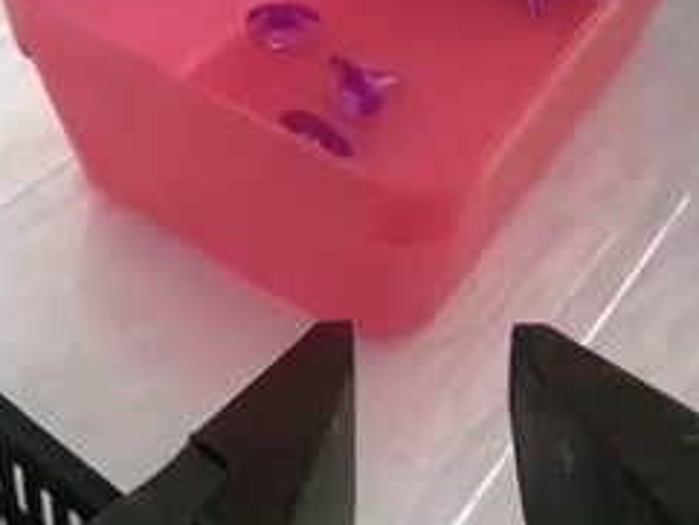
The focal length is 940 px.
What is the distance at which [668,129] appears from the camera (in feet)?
0.93

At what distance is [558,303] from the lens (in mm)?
241

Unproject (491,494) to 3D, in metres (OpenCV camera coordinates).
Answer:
(0.031, 0.050, 0.209)

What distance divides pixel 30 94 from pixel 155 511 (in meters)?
0.24

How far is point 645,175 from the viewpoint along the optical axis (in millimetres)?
271

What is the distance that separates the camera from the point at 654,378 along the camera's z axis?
0.23m

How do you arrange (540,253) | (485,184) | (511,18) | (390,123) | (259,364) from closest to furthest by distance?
1. (485,184)
2. (259,364)
3. (540,253)
4. (390,123)
5. (511,18)

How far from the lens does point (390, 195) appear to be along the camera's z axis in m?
0.18

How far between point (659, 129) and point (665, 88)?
0.065 feet

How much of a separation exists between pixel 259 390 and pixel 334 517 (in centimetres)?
1.3

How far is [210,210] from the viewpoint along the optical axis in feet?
0.73

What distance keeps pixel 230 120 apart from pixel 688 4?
0.21 m

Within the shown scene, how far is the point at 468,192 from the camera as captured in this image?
0.18 meters

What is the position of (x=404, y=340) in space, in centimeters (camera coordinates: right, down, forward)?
(1.4, 1.9, 23.2)

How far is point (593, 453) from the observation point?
3.16 inches

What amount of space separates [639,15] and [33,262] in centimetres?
18.2

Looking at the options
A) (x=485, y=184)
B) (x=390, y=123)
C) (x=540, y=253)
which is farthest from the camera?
(x=390, y=123)

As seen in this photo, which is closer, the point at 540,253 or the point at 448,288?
the point at 448,288

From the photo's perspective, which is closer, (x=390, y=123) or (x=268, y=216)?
(x=268, y=216)

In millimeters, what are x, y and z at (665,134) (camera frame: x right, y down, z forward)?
(96, -39, 282)

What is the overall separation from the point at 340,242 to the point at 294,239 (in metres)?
0.01

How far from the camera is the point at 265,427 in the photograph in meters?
0.08

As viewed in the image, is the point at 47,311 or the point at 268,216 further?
the point at 47,311
